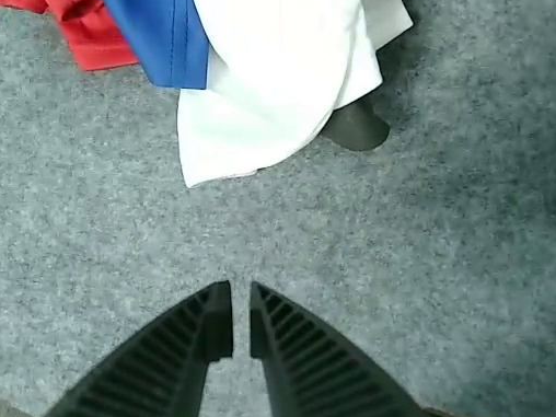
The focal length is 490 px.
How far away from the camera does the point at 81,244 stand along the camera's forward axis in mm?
272

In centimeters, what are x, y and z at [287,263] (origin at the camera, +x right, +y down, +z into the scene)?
(0.5, 2.8, 24.8)

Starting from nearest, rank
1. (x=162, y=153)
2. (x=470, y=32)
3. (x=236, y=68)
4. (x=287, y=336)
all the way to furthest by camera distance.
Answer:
(x=287, y=336), (x=236, y=68), (x=470, y=32), (x=162, y=153)

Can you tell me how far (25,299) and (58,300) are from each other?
0.021m

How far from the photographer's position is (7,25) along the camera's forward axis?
0.278 meters

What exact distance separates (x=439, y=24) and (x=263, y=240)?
131 millimetres

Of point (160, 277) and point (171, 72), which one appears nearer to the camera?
point (171, 72)

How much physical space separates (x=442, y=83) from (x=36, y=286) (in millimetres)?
241

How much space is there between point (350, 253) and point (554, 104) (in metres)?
0.111

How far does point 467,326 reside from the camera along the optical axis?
0.231 m

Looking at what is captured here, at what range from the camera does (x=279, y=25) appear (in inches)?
6.95

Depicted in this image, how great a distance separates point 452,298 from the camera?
232mm

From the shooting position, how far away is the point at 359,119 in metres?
0.189

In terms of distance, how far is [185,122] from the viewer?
0.719 ft

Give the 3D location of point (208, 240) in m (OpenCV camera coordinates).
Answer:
(-0.036, 0.017, 0.257)

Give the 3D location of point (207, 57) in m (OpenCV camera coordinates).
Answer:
(-0.031, -0.066, 0.215)

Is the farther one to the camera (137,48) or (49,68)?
(49,68)

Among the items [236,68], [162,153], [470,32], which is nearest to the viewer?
[236,68]

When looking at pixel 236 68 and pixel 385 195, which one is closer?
pixel 236 68

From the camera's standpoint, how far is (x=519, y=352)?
0.227 meters

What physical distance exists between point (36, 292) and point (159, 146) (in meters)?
0.112

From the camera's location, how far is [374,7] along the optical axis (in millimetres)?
203

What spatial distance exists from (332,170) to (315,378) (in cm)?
15.8
